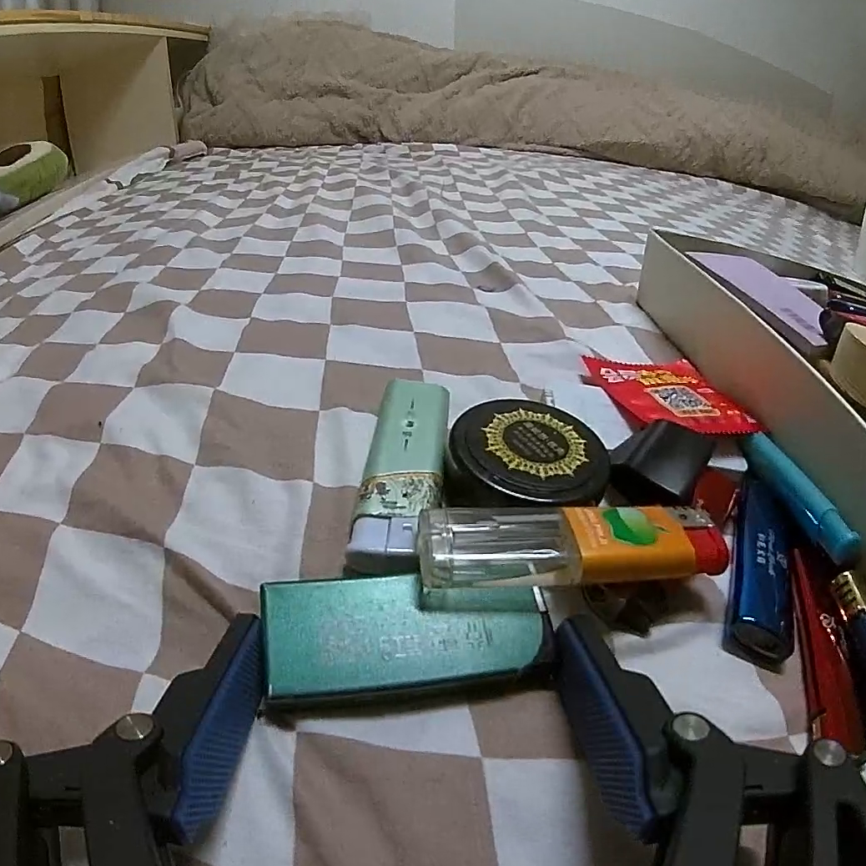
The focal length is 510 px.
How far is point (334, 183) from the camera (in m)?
0.494
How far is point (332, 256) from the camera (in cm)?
32.2
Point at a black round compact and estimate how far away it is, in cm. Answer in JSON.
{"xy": [517, 452], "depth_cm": 14.2}
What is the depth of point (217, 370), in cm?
19.5
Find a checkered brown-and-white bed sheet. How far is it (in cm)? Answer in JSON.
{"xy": [39, 500], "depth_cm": 13.4}
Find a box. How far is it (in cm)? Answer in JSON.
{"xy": [744, 354], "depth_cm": 18.0}
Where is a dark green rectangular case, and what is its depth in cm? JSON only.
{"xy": [340, 640], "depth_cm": 10.4}
